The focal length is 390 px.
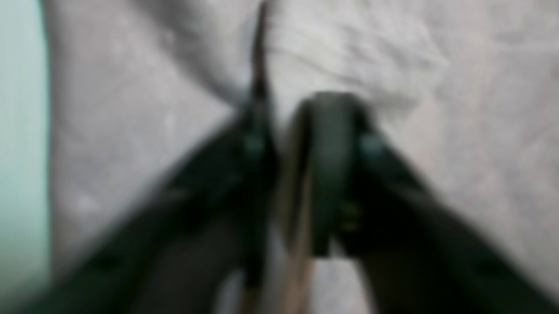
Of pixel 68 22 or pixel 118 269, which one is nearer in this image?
pixel 118 269

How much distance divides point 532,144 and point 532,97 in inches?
0.76

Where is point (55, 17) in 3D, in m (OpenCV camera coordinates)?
(-0.053, -0.033, 0.093)

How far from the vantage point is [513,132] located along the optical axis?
0.497ft

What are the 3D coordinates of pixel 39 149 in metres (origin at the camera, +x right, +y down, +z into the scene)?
(-0.057, -0.002, 0.096)

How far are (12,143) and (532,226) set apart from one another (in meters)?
0.18

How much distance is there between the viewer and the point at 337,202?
9.8cm

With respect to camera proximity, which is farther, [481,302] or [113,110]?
[113,110]

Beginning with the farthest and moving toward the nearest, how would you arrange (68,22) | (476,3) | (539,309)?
1. (476,3)
2. (68,22)
3. (539,309)

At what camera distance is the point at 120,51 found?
0.10 meters

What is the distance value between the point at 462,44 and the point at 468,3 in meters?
0.02

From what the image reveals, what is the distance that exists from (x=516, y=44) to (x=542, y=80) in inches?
0.80

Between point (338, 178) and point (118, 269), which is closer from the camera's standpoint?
point (118, 269)

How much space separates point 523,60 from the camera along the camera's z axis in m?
0.15

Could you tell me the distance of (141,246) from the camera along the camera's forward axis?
67 millimetres

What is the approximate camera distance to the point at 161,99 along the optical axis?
4.16 inches

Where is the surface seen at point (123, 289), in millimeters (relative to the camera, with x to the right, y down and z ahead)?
(-23, 19, 59)

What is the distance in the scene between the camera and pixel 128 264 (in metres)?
0.06

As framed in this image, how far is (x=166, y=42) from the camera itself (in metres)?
0.10

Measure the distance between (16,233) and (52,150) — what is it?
2.1 centimetres

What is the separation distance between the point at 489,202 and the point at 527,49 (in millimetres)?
64

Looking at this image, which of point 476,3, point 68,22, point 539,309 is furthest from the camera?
point 476,3

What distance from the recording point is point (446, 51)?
139mm
